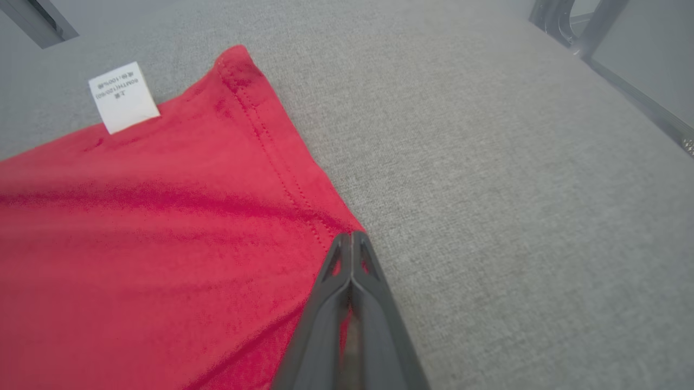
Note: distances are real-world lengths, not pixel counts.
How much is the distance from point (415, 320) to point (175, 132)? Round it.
14 centimeters.
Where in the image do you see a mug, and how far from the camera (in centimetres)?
I can't answer that: there isn't a mug in the photo.
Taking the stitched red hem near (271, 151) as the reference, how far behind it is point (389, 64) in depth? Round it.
3 centimeters.
